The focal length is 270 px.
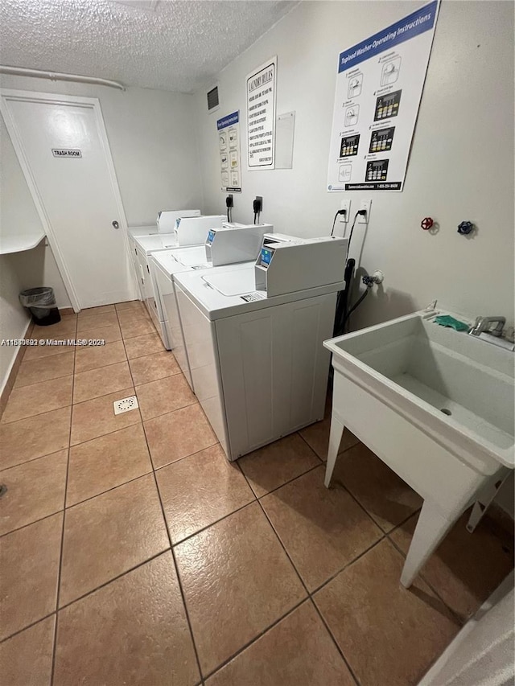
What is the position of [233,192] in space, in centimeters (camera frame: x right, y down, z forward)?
(-23, -149, 264)

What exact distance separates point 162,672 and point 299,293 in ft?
4.69

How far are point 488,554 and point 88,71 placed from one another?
4230 mm

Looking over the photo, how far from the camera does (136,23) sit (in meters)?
1.64

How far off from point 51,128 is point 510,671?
4210 millimetres

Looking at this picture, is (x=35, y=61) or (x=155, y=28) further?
(x=35, y=61)

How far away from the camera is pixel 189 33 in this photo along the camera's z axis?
1749 millimetres

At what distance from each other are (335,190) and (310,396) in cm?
122

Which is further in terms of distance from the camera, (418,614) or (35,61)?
(35,61)

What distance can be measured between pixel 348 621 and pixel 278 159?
248cm

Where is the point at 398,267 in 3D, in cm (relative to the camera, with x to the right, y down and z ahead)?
(72, -38, 136)

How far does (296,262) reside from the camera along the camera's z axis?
1.17 meters

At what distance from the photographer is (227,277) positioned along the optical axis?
143cm

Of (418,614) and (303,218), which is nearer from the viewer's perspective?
(418,614)

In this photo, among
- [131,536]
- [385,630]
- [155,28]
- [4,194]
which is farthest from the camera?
[4,194]

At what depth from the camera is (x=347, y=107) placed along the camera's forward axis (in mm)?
1365

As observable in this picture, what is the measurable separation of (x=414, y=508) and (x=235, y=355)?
1.11 m

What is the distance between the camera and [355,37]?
1256mm

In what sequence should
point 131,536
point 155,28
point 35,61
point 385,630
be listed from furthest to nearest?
point 35,61 > point 155,28 > point 131,536 > point 385,630

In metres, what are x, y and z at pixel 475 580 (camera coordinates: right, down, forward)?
(0.84, 0.92, 1.03)

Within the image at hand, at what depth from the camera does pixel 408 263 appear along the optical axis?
1308mm

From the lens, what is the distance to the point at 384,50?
3.82 feet

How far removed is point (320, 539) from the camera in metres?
1.17
